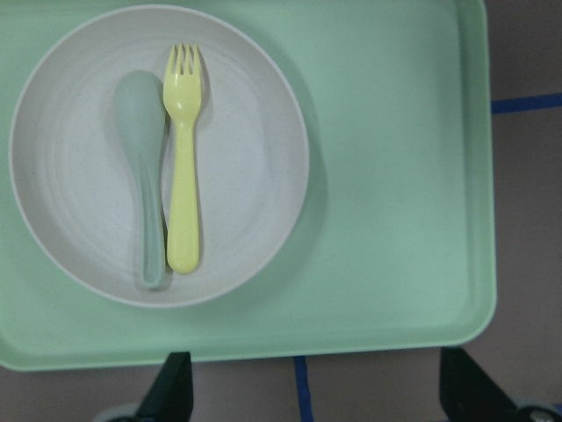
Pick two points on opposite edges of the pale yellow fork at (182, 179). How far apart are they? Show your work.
Real span ≈ 15.8 cm
Edges: (182, 43), (182, 272)
Span in the image = 272 − 43 = 229 px
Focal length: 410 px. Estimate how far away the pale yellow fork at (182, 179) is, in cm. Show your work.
Depth = focal length × real span / span in the image = 410 × 15.8 / 229 = 28.3 cm
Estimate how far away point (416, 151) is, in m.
0.29
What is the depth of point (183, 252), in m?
0.29
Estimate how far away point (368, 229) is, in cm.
29.6
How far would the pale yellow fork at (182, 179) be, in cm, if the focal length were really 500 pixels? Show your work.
Depth = focal length × real span / span in the image = 500 × 15.8 / 229 = 34.5 cm
